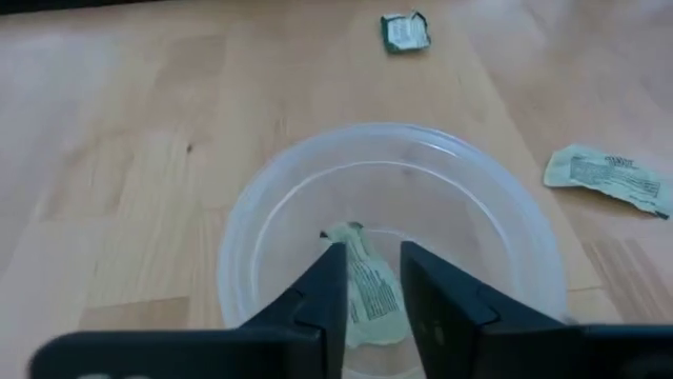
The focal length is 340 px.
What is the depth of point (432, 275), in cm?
8.0
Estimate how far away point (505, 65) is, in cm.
24.7
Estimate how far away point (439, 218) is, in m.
0.14
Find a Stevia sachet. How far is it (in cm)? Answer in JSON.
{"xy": [368, 295], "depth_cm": 12.8}
